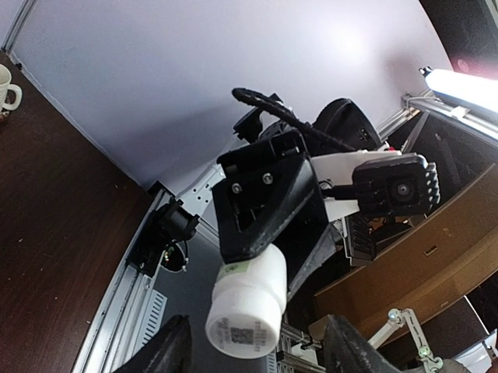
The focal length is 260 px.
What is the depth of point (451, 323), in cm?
257.4
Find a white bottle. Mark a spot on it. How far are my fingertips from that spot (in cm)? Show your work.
Where the fingertips would meet: at (259, 329), depth ≈ 9.3 cm
White bottle: at (250, 291), depth ≈ 8.6 cm
Forward = object depth - fingertip depth = 8.6 - 9.3 = -0.7 cm
Right of the fingertips ≈ -0.3 cm
Down from the fingertips ≈ -1.9 cm
Total distance = √(forward² + right² + down²) = √((-0.7)² + (-0.3)² + (-1.9)²) = 2.0 cm
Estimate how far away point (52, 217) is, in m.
0.403
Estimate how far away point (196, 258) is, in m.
0.691
